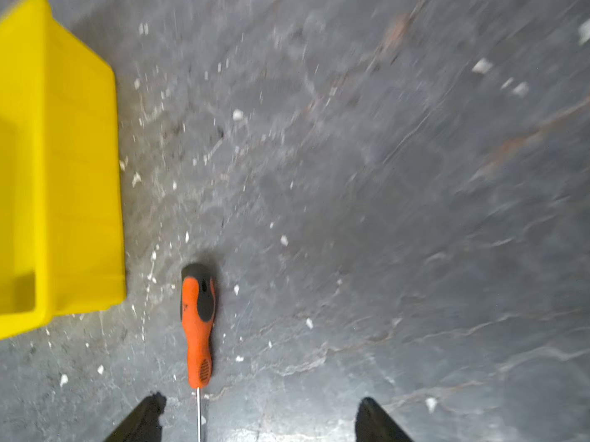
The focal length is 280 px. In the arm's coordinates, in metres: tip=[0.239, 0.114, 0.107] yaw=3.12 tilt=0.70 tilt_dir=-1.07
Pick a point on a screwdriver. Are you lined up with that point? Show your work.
Screwdriver: at (197, 302)
Where the gripper would land if it went straight down: (320, 346)
Offset right in the image: about -0.082 m
Offset up in the image: about 0.027 m
Image right, in the arm's axes = (cos(yaw), sin(yaw)) = (cos(3.12), sin(3.12)) = (-1.000, 0.022)
Image up, in the arm's axes = (-sin(yaw), cos(yaw)) = (-0.022, -1.000)
Move = offset right * image right + offset up * image up = -0.082 * (-1.000, 0.022) + 0.027 * (-0.022, -1.000) = (0.081, -0.029) m
Target = tip + move = (0.239, 0.114) + (0.081, -0.029) = (0.320, 0.085) m
Length of the move = sqrt(0.081^2 + (-0.029)^2) = 0.086 m
Lined up (within 0.02 m)? 0.086 >= 0.02, so no
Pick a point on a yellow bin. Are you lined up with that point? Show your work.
Yellow bin: at (22, 236)
Where the gripper would land if it went straight down: (320, 346)
Offset right in the image: about -0.322 m
Offset up in the image: about 0.090 m
Image right, in the arm's axes = (cos(yaw), sin(yaw)) = (cos(3.12), sin(3.12)) = (-1.000, 0.022)
Image up, in the arm's axes = (-sin(yaw), cos(yaw)) = (-0.022, -1.000)
Move = offset right * image right + offset up * image up = -0.322 * (-1.000, 0.022) + 0.090 * (-0.022, -1.000) = (0.320, -0.097) m
Target = tip + move = (0.239, 0.114) + (0.320, -0.097) = (0.559, 0.017) m
Length of the move = sqrt(0.320^2 + (-0.097)^2) = 0.334 m
Lined up (within 0.02 m)? 0.334 >= 0.02, so no
